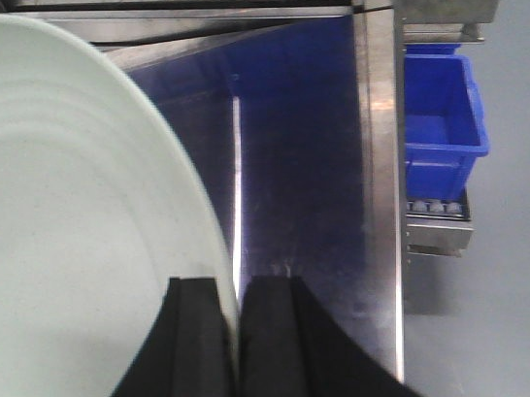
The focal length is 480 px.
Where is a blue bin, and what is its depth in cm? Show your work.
Pixel: (446, 132)
Opposite edges: (446, 55), (448, 199)
Apparent size = √((448 - 446)² + (199 - 55)²) = 144 px
Physical size ≈ 31.2 cm
Depth = focal length × physical size / apparent size = 480 × 31.2 / 144 = 104.0 cm
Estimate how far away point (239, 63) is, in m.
0.570
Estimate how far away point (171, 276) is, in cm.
13.6
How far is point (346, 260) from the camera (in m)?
0.361
